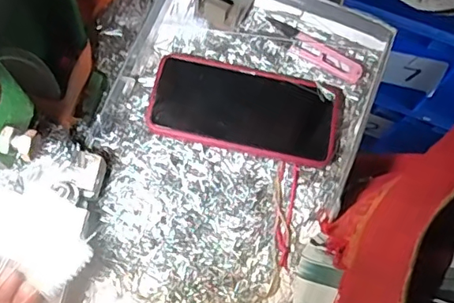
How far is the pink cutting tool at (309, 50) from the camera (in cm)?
47.9
